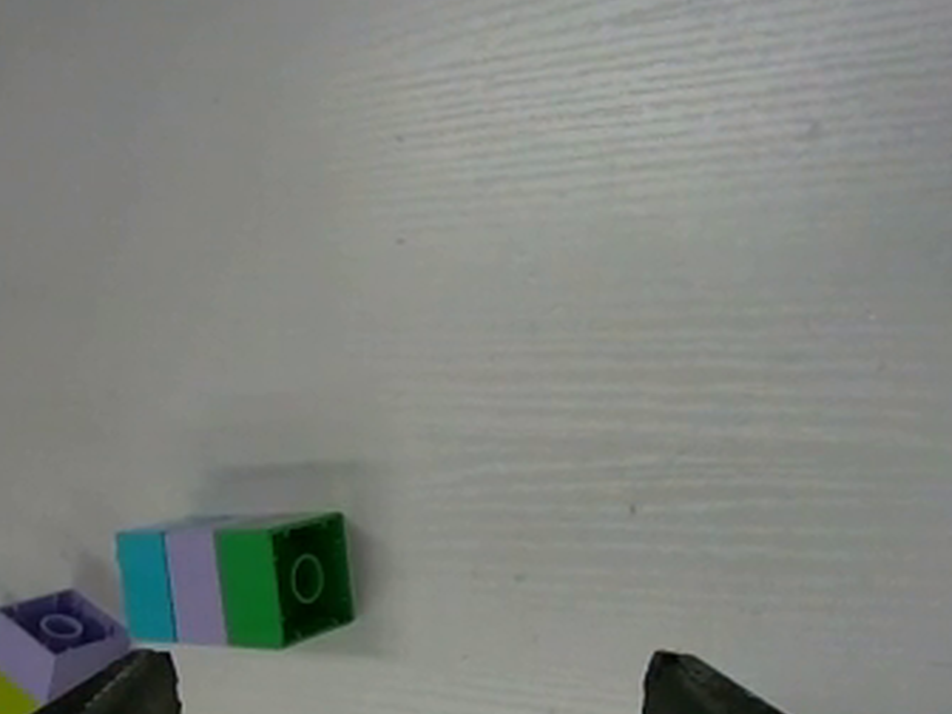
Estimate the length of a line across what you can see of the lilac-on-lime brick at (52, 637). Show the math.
True size ≈ 3.6 cm
Endpoints: (0, 671), (98, 608)
Size in the image = √((98 - 0)² + (671 - 608)²) = 117 px
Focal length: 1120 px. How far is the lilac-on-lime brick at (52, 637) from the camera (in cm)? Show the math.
Distance = focal length · true size / size in the image = 1120 · 3.6 / 117 = 34.5 cm
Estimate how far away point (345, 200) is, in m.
0.292
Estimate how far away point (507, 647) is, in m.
0.286
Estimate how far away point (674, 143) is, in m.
0.243
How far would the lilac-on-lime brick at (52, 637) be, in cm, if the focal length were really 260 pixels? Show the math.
Distance = focal length · true size / size in the image = 260 · 3.6 / 117 = 8.0 cm
